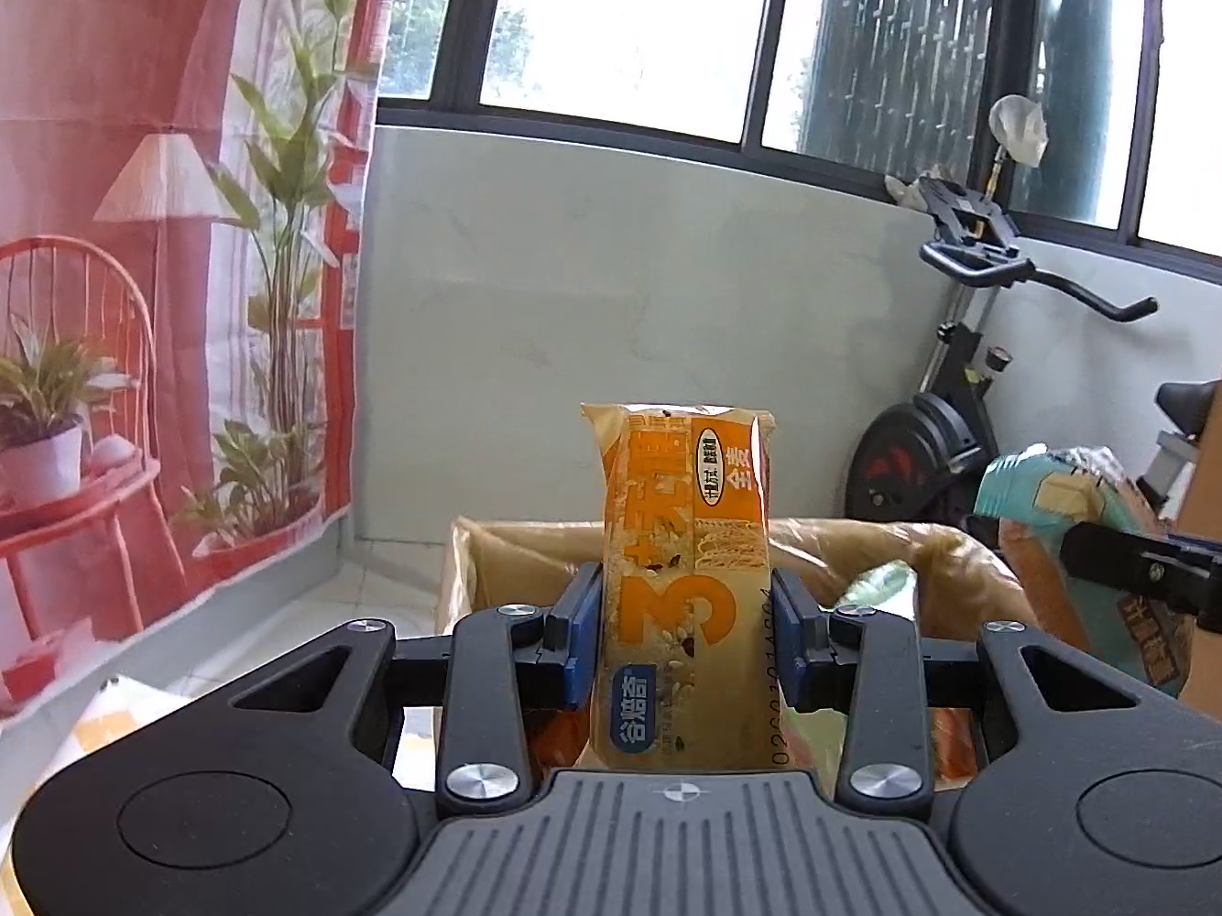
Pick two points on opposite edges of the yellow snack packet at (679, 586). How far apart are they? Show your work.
Physical span ≈ 3.3 cm
Edges: (605, 588), (770, 585)
Span in pixels = √((770 - 605)² + (588 - 585)²) = 165 px
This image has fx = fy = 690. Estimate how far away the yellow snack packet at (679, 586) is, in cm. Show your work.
Distance = focal length · physical span / span in pixels = 690 · 3.3 / 165 = 13.8 cm
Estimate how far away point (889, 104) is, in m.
1.691
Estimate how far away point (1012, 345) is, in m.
1.544
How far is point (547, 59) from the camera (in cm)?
144.1
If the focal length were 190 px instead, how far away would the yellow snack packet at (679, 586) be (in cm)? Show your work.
Distance = focal length · physical span / span in pixels = 190 · 3.3 / 165 = 3.8 cm
